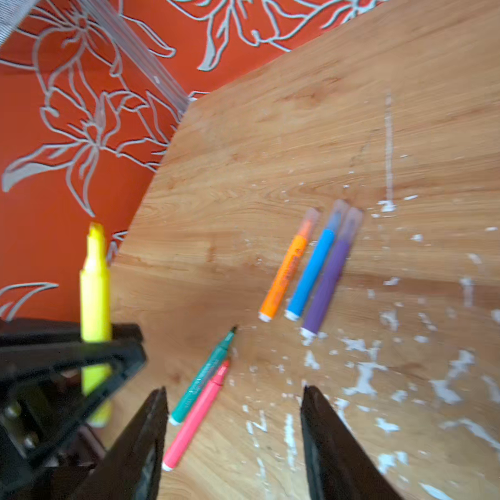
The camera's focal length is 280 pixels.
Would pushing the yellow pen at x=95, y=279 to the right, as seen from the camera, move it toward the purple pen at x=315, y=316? yes
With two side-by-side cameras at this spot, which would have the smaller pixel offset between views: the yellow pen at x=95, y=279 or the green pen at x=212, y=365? the green pen
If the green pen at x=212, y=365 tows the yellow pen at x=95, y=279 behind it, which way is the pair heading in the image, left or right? right
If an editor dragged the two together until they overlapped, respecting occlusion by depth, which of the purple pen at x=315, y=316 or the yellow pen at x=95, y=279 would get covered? the purple pen
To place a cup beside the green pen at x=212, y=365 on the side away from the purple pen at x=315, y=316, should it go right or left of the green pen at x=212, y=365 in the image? left
